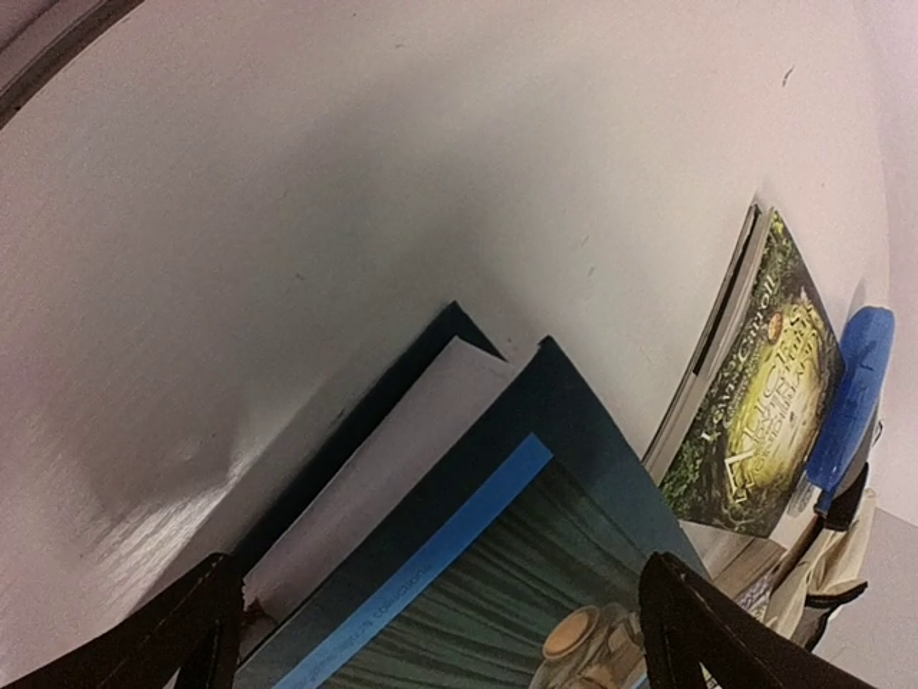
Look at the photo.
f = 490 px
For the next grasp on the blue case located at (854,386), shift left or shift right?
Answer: Right.
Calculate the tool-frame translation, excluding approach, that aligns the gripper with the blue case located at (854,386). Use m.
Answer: Right 0.321 meters / down 0.075 meters.
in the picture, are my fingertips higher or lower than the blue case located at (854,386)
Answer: Lower.
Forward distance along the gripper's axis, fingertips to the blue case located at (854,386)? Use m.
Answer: 0.186 meters.
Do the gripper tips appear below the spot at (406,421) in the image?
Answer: Yes.
